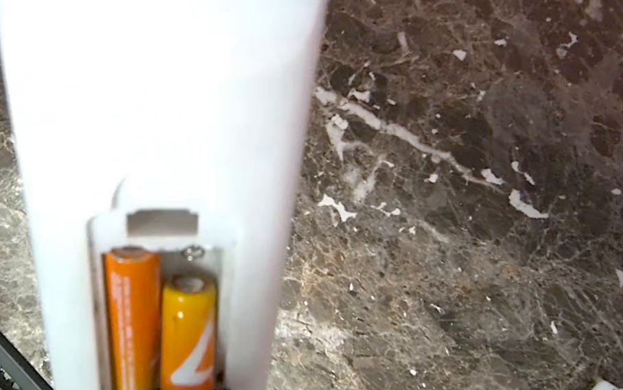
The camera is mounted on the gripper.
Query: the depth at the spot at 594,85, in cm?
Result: The depth is 27.5cm.
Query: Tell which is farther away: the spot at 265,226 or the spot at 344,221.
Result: The spot at 344,221 is farther.
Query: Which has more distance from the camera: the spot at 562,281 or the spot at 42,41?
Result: The spot at 562,281, by depth.
